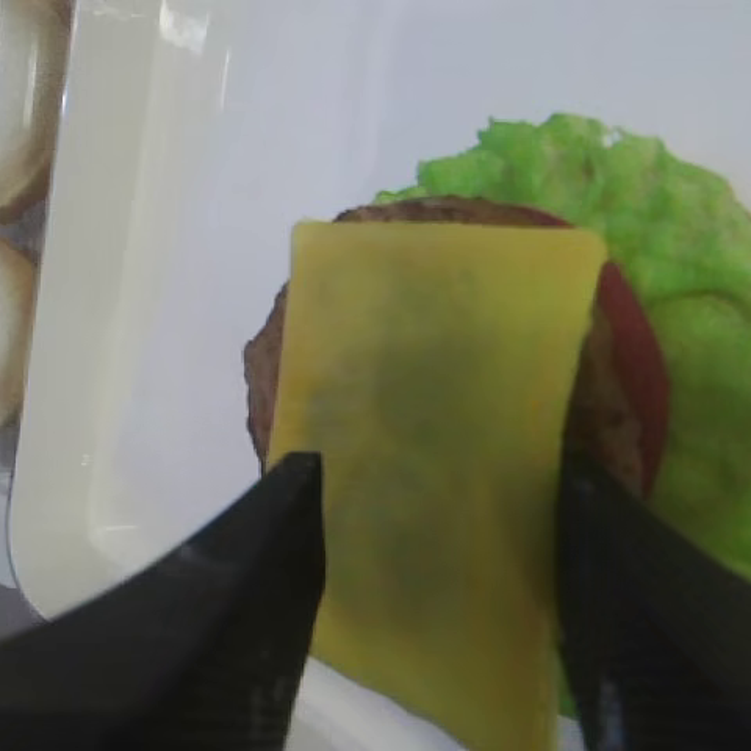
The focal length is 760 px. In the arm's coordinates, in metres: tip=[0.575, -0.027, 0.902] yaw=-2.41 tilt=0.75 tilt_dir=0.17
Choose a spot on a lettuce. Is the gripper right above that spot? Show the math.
Lettuce: pixel (700, 376)
Where the gripper would land: (450, 503)
Error right in the picture ≈ 0.028 m
Error up in the picture ≈ 0.021 m
Picture right, in the arm's axes = (cos(yaw), sin(yaw)) = (cos(-2.41), sin(-2.41)) = (-0.744, -0.668)
Picture up, in the arm's axes = (-sin(yaw), cos(yaw)) = (0.668, -0.744)
Move = error right × picture right + error up × picture up = 0.028 × (-0.744, -0.668) + 0.021 × (0.668, -0.744) = (-0.007, -0.034) m
Goal = tip + move = (0.575, -0.027) + (-0.007, -0.034) = (0.568, -0.061) m
Length of the move = √((-0.007)² + (-0.034)²) = 0.035 m
Lined up (within 0.02 m)? 0.035 ≥ 0.02, so no
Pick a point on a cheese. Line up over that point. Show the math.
Cheese: pixel (423, 470)
Where the gripper would land: (450, 503)
Error right in the picture ≈ -0.005 m
Error up in the picture ≈ 0.005 m
Picture right, in the arm's axes = (cos(yaw), sin(yaw)) = (cos(-2.41), sin(-2.41)) = (-0.744, -0.668)
Picture up, in the arm's axes = (-sin(yaw), cos(yaw)) = (0.668, -0.744)
Move = error right × picture right + error up × picture up = -0.005 × (-0.744, -0.668) + 0.005 × (0.668, -0.744) = (0.007, 0.000) m
Goal = tip + move = (0.575, -0.027) + (0.007, 0.000) = (0.582, -0.027) m
Length of the move = √(0.007² + 0.000²) = 0.007 m
Lined up to begin with (within 0.02 m)? 0.007 < 0.02, so yes
